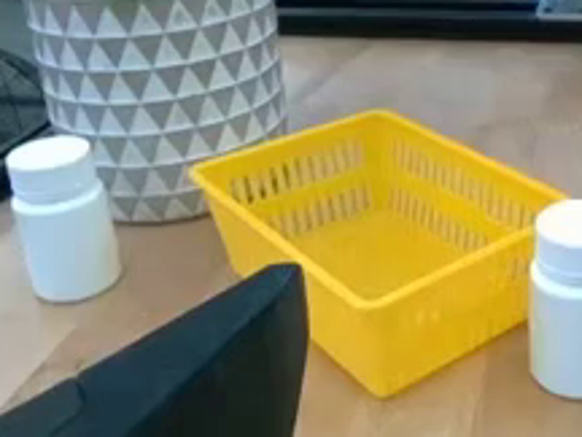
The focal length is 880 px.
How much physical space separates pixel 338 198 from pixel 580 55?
32.4 cm

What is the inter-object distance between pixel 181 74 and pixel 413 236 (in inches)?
5.70

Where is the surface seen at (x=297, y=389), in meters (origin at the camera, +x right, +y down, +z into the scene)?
(0.001, 0.020, 0.107)

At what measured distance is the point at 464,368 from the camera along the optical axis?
362 mm

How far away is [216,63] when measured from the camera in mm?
472

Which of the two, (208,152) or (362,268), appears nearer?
(362,268)

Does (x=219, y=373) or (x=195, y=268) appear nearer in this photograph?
(x=219, y=373)

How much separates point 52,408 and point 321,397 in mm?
292

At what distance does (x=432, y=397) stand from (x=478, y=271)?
0.175ft

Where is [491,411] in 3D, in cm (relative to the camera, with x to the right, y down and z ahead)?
(7.8, 7.5, 33.8)

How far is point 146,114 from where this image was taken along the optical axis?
470 millimetres

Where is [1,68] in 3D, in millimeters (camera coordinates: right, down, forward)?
(-553, -299, 1858)

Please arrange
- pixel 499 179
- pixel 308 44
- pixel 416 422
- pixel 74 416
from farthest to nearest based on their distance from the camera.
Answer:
pixel 308 44
pixel 499 179
pixel 416 422
pixel 74 416

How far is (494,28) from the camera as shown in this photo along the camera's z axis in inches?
28.93

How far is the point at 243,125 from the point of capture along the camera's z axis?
1.638ft

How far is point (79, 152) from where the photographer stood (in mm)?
431

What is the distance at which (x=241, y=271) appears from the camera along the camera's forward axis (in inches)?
17.31

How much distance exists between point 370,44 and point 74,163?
0.392m

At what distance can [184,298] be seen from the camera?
0.441 m

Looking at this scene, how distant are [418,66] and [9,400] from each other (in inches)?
16.49

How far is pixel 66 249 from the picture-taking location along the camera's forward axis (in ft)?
1.437

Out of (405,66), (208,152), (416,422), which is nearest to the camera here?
(416,422)

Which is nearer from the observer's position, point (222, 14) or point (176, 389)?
point (176, 389)
